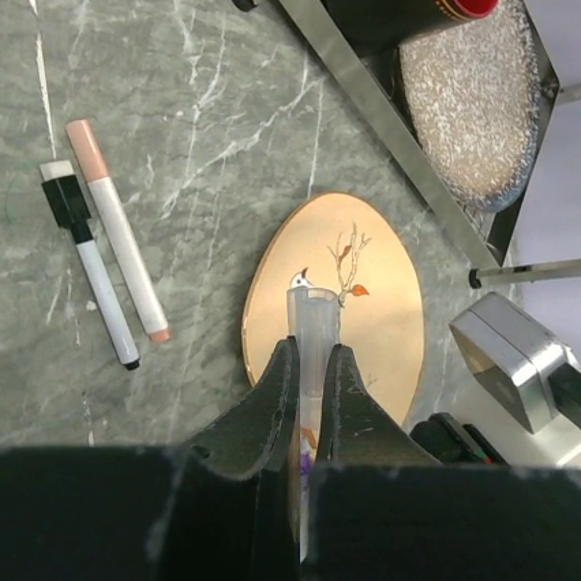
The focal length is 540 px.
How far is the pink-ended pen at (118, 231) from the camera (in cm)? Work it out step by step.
Actual span ~ 12.2 cm
Edges: (75, 121), (162, 341)
Span in the image = sqrt((162 - 75)**2 + (341 - 121)**2) = 237 px
Depth = focal length * actual span / span in the image = 540 * 12.2 / 237 = 27.8 cm
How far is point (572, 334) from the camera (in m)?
0.746
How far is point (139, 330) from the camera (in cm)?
29.7
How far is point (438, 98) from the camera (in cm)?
50.4
